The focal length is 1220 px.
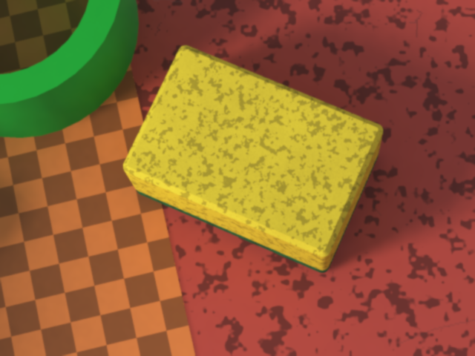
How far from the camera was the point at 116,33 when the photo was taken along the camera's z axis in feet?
1.61

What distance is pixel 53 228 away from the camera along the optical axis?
1.676ft

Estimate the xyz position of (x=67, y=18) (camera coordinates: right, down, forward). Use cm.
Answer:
(-7.4, -7.0, 53.3)

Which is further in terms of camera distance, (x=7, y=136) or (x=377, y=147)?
(x=7, y=136)

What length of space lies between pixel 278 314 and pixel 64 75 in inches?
5.08

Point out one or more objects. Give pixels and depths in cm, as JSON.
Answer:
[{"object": "sponge", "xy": [254, 158], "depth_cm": 47.0}]

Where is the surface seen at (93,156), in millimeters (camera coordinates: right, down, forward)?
(-61, -9, 517)

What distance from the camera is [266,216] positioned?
0.47m

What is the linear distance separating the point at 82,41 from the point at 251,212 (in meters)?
0.10

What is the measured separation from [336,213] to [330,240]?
10 millimetres

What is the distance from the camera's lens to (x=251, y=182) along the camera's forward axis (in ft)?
1.54

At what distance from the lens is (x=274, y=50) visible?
1.719 feet

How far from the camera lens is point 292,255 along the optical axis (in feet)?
1.60

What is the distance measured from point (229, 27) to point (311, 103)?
0.07 meters

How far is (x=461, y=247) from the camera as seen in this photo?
1.637 ft

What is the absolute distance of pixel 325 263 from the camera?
0.48m

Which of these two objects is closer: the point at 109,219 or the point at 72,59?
the point at 72,59
